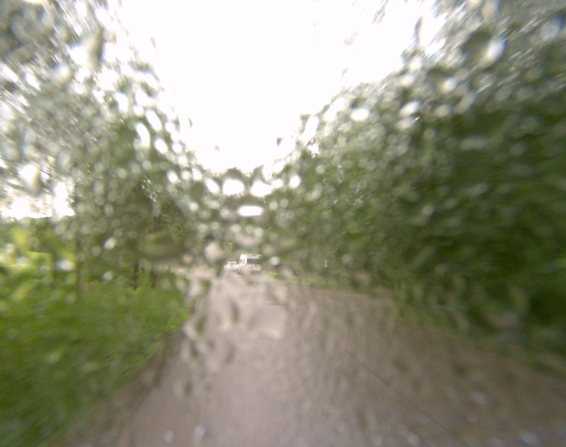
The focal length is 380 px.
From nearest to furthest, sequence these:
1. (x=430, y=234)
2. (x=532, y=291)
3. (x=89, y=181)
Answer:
(x=532, y=291) < (x=430, y=234) < (x=89, y=181)

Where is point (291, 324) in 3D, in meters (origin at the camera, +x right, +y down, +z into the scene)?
(0.18, 2.82, 10.59)

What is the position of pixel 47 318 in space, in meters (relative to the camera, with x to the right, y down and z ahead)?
(-4.64, 1.84, 6.86)

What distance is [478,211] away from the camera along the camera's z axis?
7620mm

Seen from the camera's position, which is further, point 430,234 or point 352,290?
point 352,290

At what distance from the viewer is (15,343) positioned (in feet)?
18.1

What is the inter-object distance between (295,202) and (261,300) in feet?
37.8

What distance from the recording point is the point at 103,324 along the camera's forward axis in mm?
7615

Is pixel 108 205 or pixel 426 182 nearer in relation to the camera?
pixel 426 182

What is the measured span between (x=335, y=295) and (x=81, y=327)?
15.9 m

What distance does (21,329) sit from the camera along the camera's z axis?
17.3ft

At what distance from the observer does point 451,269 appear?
8.21 m

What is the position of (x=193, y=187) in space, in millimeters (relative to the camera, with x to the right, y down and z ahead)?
(-3959, -1535, 16537)

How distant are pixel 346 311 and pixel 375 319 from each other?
1893 mm

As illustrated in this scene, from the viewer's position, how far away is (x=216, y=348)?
7.53 meters

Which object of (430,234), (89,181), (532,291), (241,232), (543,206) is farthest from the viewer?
(241,232)

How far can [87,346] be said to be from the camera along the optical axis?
613cm

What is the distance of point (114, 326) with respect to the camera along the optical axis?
7.83 meters

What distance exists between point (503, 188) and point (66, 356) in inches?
277

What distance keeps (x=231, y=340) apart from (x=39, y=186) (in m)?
5.93

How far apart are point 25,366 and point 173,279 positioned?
16135 mm

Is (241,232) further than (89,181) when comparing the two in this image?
Yes

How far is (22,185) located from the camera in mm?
8654
